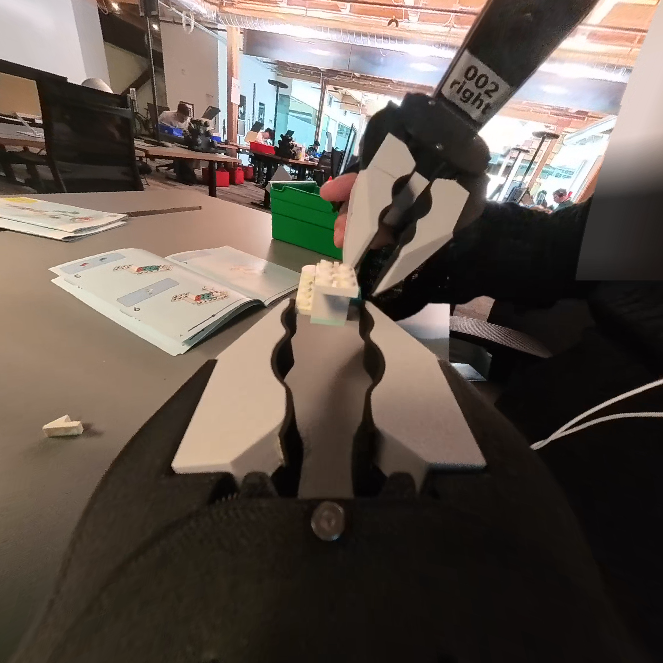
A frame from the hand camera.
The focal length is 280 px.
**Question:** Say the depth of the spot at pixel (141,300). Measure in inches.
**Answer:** The camera is 10.3in from the spot at pixel (141,300).

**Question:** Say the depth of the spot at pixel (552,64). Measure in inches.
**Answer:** The camera is 158.8in from the spot at pixel (552,64).

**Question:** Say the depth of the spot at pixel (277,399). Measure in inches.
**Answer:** The camera is 3.1in from the spot at pixel (277,399).

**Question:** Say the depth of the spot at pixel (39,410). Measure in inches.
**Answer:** The camera is 6.8in from the spot at pixel (39,410).

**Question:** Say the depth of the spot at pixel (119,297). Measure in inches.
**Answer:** The camera is 10.2in from the spot at pixel (119,297).

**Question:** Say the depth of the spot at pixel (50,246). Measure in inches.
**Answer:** The camera is 13.8in from the spot at pixel (50,246).

